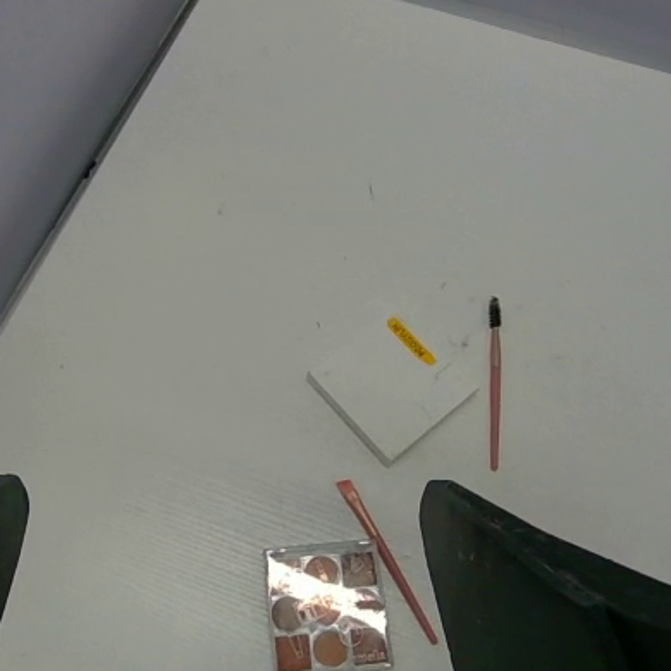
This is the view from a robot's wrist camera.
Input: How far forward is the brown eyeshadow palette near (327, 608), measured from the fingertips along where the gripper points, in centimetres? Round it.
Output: 7 centimetres
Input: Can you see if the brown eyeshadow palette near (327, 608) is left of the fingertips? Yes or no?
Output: No
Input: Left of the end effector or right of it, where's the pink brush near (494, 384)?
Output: Right
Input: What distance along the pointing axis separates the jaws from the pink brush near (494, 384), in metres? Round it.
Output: 0.20 metres
